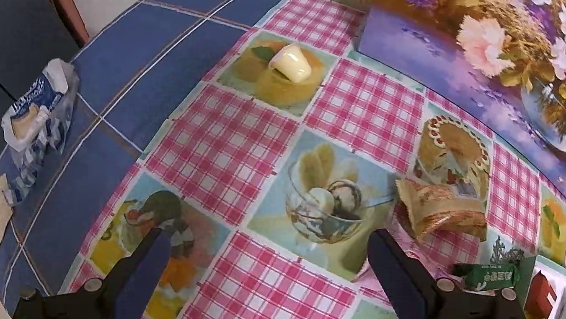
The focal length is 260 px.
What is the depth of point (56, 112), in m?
0.249
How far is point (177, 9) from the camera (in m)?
0.379
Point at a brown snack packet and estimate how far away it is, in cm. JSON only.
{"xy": [440, 212], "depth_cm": 17.9}
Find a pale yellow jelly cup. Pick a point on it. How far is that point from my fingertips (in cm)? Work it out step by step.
Where the fingertips would meet: at (266, 227), depth ≈ 13.1 cm
Pale yellow jelly cup: at (289, 62), depth ≈ 26.7 cm
Forward = object depth − fingertip depth = 26.7 − 13.1 = 13.6 cm
Right of the fingertips ≈ 2.5 cm
Down from the fingertips ≈ -14.2 cm
Total distance = √(forward² + right² + down²) = √(13.6² + 2.5² + (-14.2)²) = 19.8 cm
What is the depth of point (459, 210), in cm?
17.5
